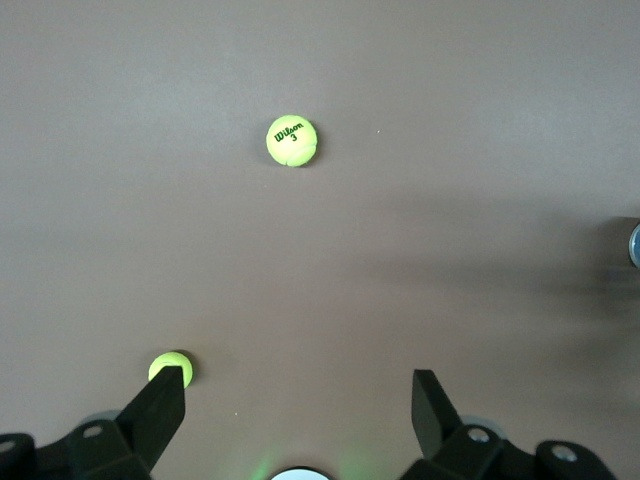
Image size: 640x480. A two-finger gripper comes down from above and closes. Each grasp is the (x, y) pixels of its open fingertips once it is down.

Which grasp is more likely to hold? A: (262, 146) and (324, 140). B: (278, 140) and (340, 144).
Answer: A

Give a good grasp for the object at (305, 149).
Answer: [[287, 172], [300, 109]]

